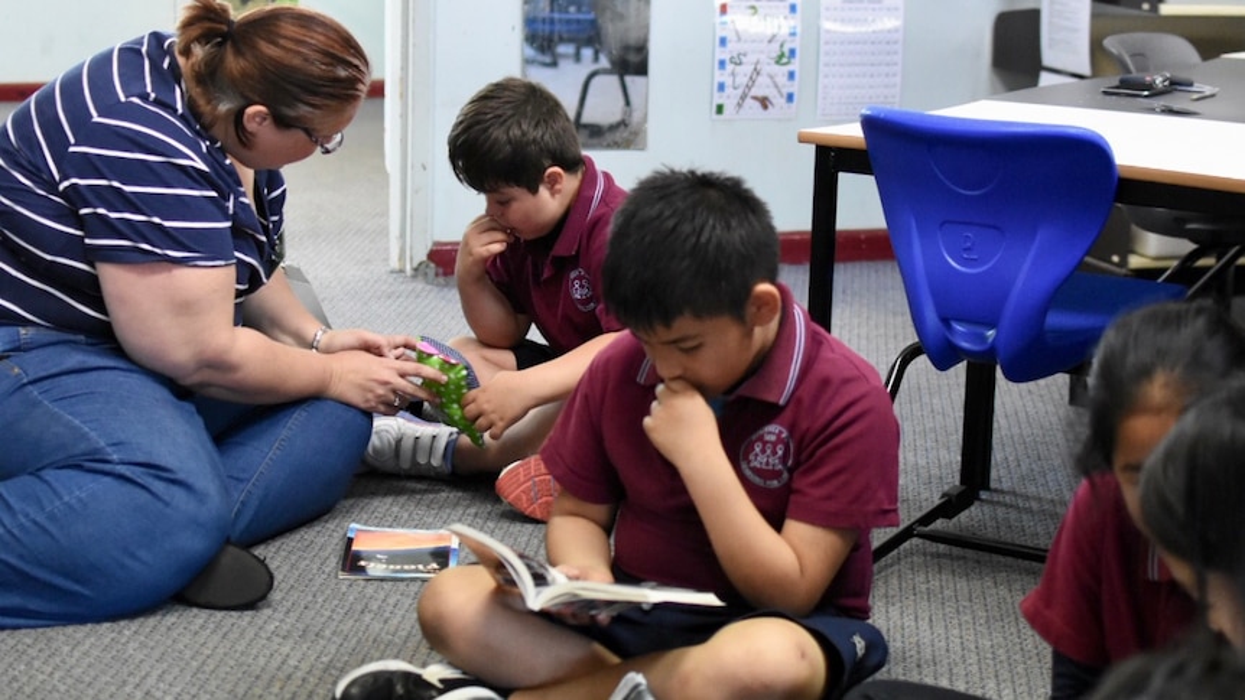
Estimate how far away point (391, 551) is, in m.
2.090
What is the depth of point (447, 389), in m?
2.191
